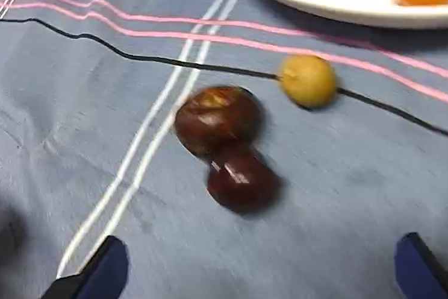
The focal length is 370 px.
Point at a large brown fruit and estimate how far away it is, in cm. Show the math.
Pixel: (217, 119)
Endpoints: (175, 134), (258, 103)
Apparent size = √((258 − 175)² + (134 − 103)²) = 89 px
Real size ≈ 4.3 cm
Distance from the camera = focal length × real size / apparent size = 370 × 4.3 / 89 = 17.9 cm
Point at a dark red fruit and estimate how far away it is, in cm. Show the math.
Pixel: (242, 180)
Endpoints: (218, 155), (264, 208)
Apparent size = √((264 − 218)² + (208 − 155)²) = 70 px
Real size ≈ 3.1 cm
Distance from the camera = focal length × real size / apparent size = 370 × 3.1 / 70 = 16.4 cm
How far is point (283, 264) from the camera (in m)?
0.152
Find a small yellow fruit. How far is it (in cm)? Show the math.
Pixel: (308, 81)
Endpoints: (279, 82), (338, 82)
Apparent size = 338 − 279 = 59 px
Real size ≈ 2.8 cm
Distance from the camera = focal length × real size / apparent size = 370 × 2.8 / 59 = 17.6 cm
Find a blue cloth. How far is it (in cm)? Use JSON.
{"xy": [389, 227], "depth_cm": 14.8}
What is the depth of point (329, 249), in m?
0.151
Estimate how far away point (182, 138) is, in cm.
17.8
